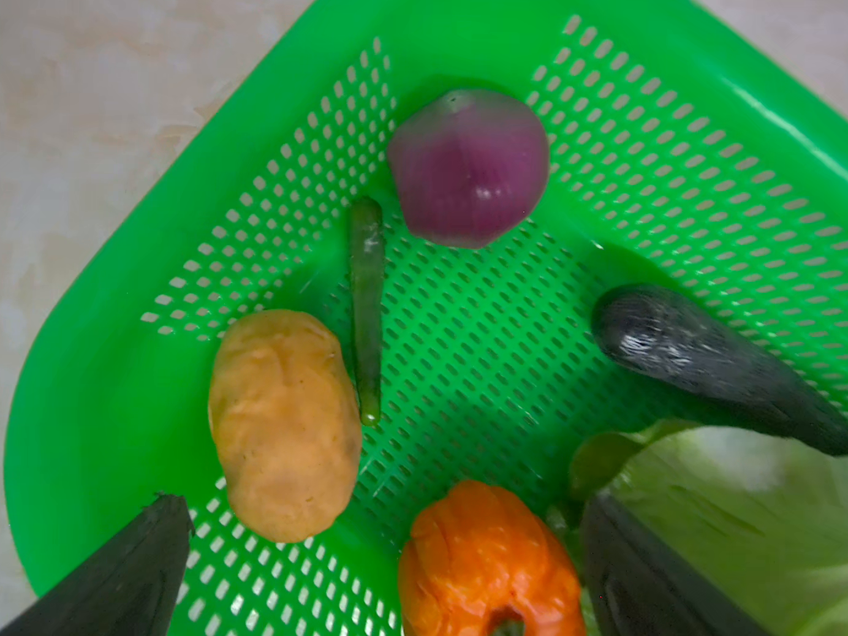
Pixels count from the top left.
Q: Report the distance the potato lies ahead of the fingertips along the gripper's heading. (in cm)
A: 5.7 centimetres
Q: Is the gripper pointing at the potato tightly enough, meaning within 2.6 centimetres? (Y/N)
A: N
